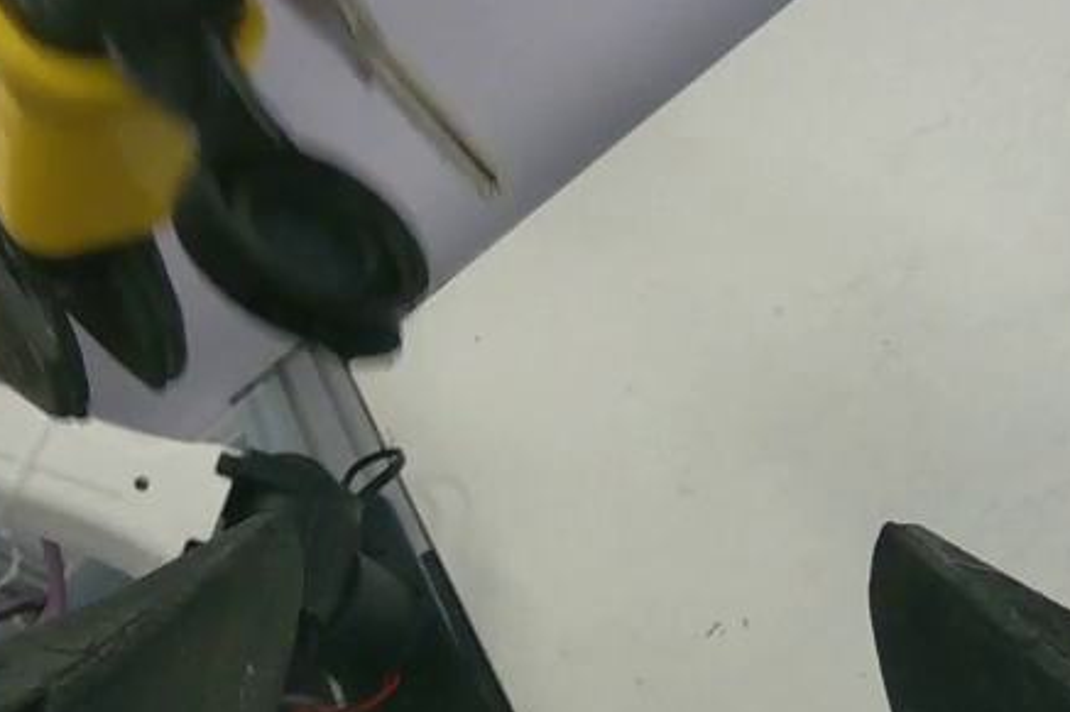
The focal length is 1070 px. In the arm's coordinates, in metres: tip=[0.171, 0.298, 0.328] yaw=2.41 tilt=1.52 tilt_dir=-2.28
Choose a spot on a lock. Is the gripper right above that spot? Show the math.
Lock: pixel (3, 57)
Going straight down, the gripper lands at: (583, 539)
Offset right in the picture ≈ -0.014 m
Offset up in the picture ≈ 0.011 m
Picture right, in the arm's axes = (cos(yaw), sin(yaw)) = (cos(2.41), sin(2.41)) = (-0.744, 0.668)
Picture up, in the arm's axes = (-sin(yaw), cos(yaw)) = (-0.668, -0.744)
Move = offset right · picture right + offset up · picture up = -0.014 · (-0.744, 0.668) + 0.011 · (-0.668, -0.744) = (0.003, -0.018) m
New position = tip + move = (0.171, 0.298) + (0.003, -0.018) = (0.174, 0.280) m
Distance to move = √(0.003² + (-0.018)²) = 0.018 m
Lined up (within 0.02 m)? 0.018 < 0.02, so yes
